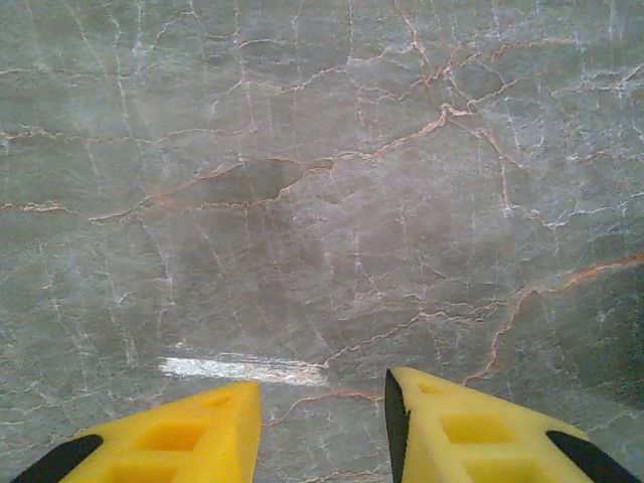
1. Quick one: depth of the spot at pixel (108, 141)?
5.9 in
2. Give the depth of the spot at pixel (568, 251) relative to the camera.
7.5 in
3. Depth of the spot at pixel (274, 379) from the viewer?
6.8 in
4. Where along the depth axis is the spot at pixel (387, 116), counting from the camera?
6.5 in
